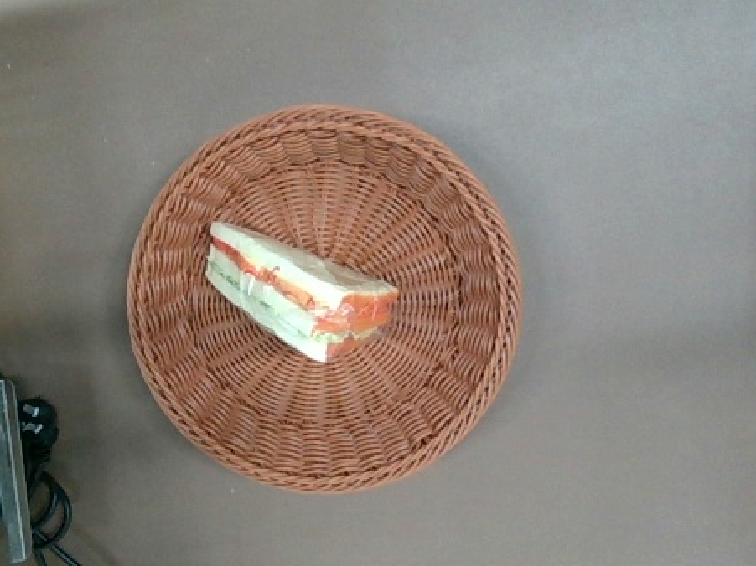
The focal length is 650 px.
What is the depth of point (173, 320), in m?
0.520
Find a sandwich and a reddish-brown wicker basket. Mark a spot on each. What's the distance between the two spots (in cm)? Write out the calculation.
Sandwich: at (297, 288), depth ≈ 42.4 cm
Reddish-brown wicker basket: at (434, 401), depth ≈ 51.8 cm
Offset in the image plane ≈ 13.8 cm
Depth offset = 51.8 - 42.4 = 9.4 cm
Straight-line distance = √(offset in the image plane² + depth offset²) = √(13.8² + 9.4²) = 16.7 cm
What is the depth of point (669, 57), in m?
0.480
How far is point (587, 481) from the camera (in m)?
0.556
